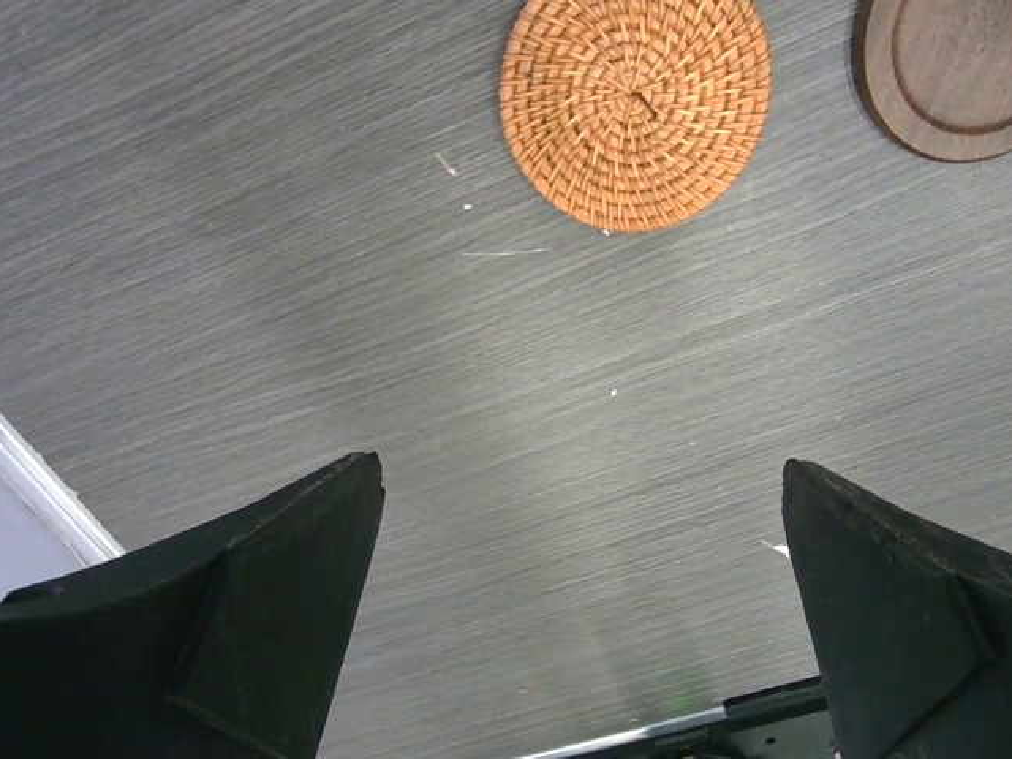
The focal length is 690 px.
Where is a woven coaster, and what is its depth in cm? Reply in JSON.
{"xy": [636, 108], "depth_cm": 24.9}
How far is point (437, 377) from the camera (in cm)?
30.5
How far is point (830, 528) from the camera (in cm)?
11.8
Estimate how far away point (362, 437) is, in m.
0.319
